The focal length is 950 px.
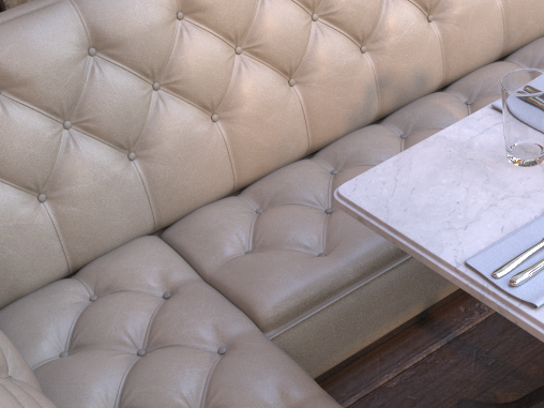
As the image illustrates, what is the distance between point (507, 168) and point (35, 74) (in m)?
1.04

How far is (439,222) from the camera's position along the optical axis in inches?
63.5

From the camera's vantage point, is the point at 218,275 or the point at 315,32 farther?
the point at 315,32

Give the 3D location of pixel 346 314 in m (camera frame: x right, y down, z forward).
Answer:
(0.17, 0.25, 2.16)

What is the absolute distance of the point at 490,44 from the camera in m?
2.76

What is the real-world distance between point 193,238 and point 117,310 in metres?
0.30

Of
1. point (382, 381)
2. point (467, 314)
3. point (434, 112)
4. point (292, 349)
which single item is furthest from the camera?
point (434, 112)

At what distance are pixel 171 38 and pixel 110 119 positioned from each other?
0.25 m

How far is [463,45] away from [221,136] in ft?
2.60

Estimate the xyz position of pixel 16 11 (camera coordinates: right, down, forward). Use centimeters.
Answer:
(-58, -43, 214)

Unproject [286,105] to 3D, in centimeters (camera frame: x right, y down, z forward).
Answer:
(4, -25, 244)

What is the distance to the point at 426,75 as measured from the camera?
8.74 ft

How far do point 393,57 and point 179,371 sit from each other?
112 centimetres

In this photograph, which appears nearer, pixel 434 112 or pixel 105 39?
pixel 105 39

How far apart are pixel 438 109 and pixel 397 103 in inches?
4.8

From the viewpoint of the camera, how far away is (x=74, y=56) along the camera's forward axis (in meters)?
2.14

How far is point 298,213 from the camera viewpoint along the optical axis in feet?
7.50

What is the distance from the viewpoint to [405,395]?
2194mm

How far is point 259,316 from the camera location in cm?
205

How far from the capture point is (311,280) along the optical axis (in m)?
2.10

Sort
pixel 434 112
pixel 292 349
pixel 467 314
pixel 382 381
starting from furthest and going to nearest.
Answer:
pixel 434 112 → pixel 467 314 → pixel 382 381 → pixel 292 349

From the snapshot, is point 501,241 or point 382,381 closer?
point 501,241

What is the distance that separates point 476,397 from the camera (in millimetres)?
2161
